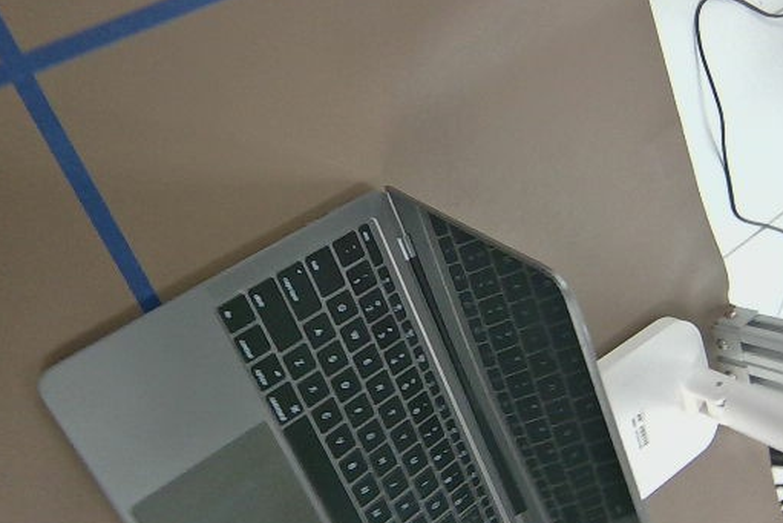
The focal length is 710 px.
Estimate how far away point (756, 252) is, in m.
0.768
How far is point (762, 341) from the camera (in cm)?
54.3
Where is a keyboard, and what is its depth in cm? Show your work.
Location: (334, 351)
Edge pixels: (306, 475), (446, 400)
Size in the image = sqrt((446 - 306)**2 + (475 - 400)**2) = 159 px
Actual size ~ 10.1 cm
Distance = focal length * actual size / size in the image = 710 * 10.1 / 159 = 45.1 cm
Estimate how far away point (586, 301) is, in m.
0.510
